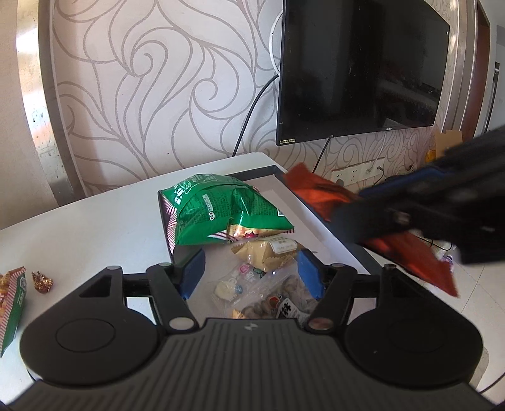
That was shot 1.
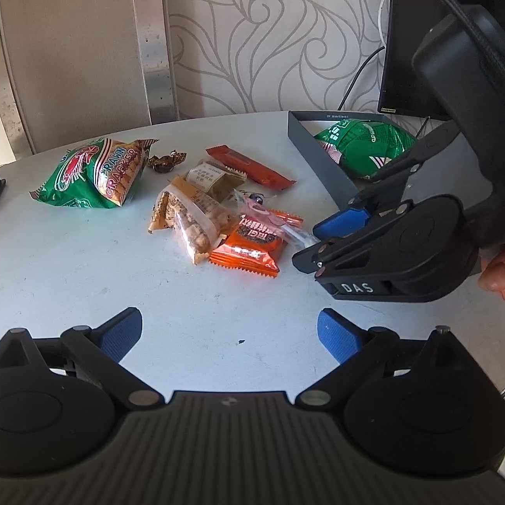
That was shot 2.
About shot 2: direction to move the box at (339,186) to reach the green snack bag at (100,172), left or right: left
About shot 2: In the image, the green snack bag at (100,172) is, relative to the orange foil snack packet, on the left.
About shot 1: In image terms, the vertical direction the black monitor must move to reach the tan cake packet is down.
